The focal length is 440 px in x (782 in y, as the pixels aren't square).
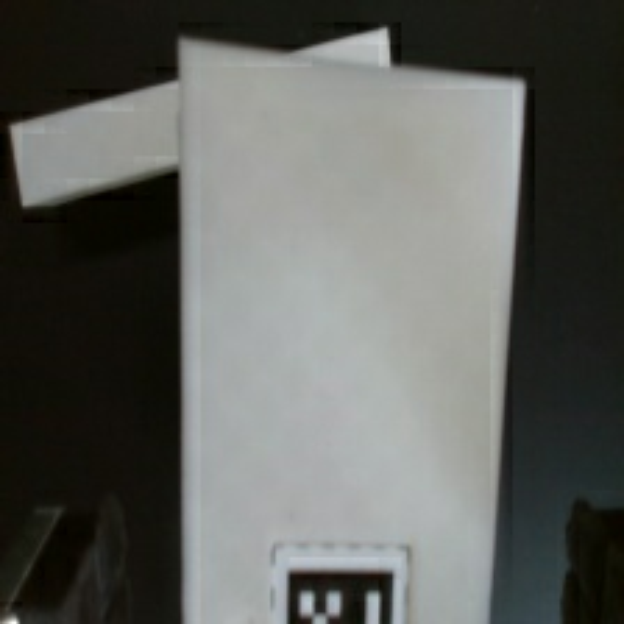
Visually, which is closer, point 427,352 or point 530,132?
point 427,352

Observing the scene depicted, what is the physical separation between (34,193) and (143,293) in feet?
0.181

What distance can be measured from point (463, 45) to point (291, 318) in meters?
0.193

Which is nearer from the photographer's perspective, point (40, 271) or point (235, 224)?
point (235, 224)

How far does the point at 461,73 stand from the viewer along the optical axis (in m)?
0.235

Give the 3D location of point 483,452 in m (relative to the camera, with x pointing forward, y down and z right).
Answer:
(0.080, 0.015, 0.030)

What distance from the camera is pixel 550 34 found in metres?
0.238

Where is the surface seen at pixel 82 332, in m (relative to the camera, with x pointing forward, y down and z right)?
(0.229, 0.008, -0.122)

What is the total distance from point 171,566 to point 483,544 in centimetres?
20.5

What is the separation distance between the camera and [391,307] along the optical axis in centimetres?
7.8

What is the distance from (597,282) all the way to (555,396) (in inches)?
1.70

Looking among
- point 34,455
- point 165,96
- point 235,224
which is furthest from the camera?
point 34,455

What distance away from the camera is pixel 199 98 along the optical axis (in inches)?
2.87

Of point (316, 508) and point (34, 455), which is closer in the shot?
point (316, 508)

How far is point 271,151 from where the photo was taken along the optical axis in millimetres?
75

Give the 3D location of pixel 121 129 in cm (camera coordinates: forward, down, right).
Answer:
(19.5, -4.4, -8.6)

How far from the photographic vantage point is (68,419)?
0.232m

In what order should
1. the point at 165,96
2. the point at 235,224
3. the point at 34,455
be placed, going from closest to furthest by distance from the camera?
the point at 235,224, the point at 165,96, the point at 34,455

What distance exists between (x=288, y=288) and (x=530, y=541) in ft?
0.788

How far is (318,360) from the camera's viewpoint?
79mm

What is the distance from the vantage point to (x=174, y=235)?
0.230 meters

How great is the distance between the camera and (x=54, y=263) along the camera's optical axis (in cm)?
22.5
